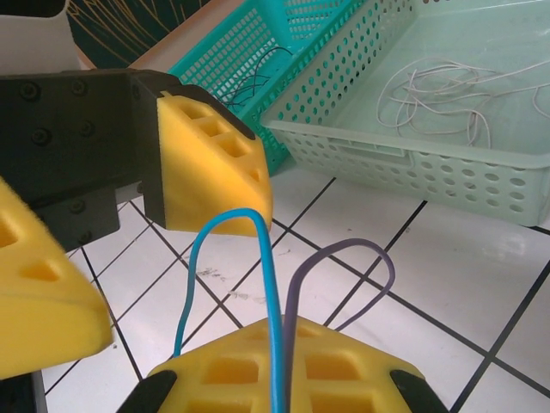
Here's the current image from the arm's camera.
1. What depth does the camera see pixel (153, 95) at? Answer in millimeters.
From the lens, pixel (153, 95) is about 125 millimeters away.
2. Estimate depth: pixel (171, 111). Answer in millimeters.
Looking through the camera, pixel (171, 111) is about 122 millimeters away.
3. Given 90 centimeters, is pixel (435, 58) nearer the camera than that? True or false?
True.
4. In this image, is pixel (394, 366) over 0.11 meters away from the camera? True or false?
False.
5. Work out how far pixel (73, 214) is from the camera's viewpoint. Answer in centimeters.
From the viewpoint of this photo, pixel (73, 214) is 13.5 centimeters away.
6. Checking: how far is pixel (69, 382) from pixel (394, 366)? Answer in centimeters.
Pixel (69, 382) and pixel (394, 366) are 40.8 centimeters apart.
